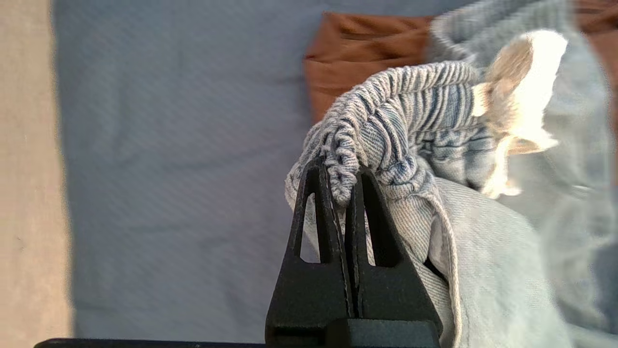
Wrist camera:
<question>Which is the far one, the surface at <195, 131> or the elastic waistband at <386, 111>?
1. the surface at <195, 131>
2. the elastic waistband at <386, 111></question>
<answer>1</answer>
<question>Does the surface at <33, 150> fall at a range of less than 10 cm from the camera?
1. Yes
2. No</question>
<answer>2</answer>
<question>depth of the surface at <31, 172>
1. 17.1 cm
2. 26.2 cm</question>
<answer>2</answer>
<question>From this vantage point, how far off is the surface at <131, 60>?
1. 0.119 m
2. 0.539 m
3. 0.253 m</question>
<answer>3</answer>
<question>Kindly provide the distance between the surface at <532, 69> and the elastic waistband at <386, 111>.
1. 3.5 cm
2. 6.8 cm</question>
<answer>2</answer>
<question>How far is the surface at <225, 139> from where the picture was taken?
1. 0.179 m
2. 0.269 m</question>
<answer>2</answer>
